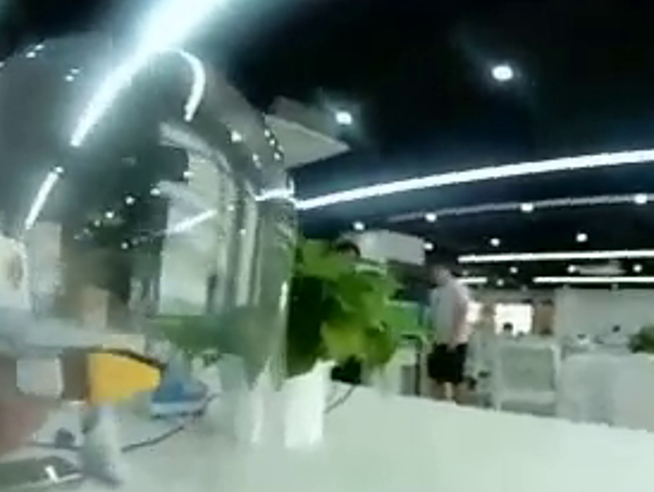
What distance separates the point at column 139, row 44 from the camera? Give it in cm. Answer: 334.5 centimetres
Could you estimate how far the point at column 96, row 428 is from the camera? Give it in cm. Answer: 49.8 centimetres
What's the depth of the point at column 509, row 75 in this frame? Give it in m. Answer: 3.265 metres
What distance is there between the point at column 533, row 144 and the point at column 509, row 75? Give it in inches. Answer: 39.7 inches
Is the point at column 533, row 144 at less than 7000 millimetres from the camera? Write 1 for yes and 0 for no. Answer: 1
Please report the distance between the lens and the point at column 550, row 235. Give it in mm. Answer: 4923 millimetres
